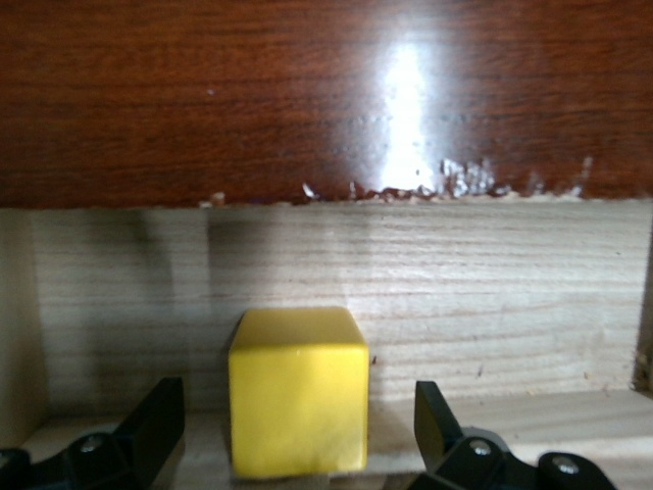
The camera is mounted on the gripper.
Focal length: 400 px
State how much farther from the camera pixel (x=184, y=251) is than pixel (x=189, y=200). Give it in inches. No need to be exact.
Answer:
Roughly 3 inches
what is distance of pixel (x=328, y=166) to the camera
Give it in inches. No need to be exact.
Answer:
Roughly 4 inches
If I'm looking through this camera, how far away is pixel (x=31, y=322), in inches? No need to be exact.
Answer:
Roughly 7 inches
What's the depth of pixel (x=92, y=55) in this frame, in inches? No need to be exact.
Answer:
Roughly 3 inches
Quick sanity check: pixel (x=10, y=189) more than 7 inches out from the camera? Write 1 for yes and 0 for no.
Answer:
0
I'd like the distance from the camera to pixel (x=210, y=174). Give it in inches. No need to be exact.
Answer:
Roughly 4 inches
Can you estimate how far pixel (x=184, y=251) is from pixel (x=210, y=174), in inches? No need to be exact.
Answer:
Roughly 4 inches
